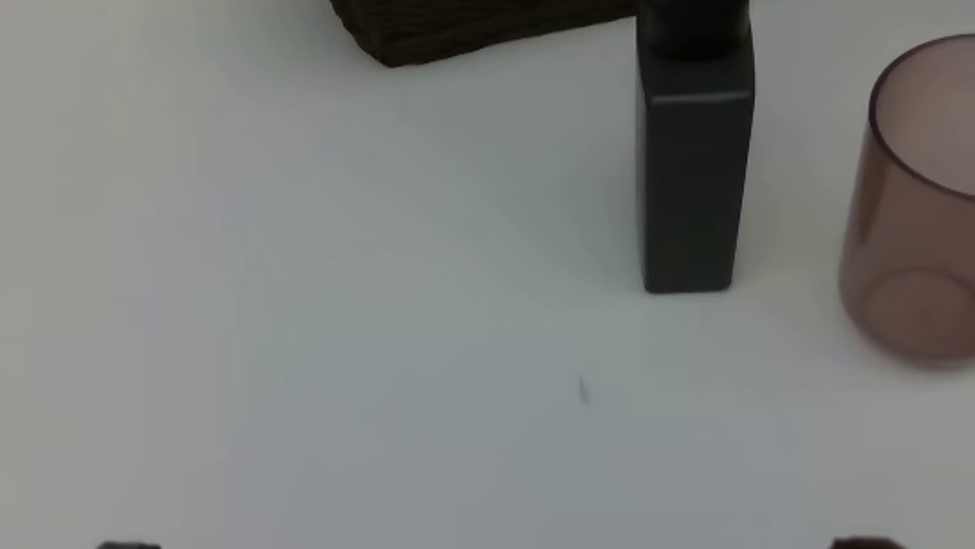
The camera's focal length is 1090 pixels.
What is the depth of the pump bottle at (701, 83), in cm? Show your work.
Actual size: about 3.4 cm
Endpoints: (641, 83), (753, 84)
Size in the image = sqrt((753 - 641)^2 + (84 - 83)^2) = 112 px
Distance from the camera = focal length * actual size / size in the image = 1090 * 3.4 / 112 = 33.1 cm
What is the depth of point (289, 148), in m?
0.493
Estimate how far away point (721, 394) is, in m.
0.399
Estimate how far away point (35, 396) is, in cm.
43.1
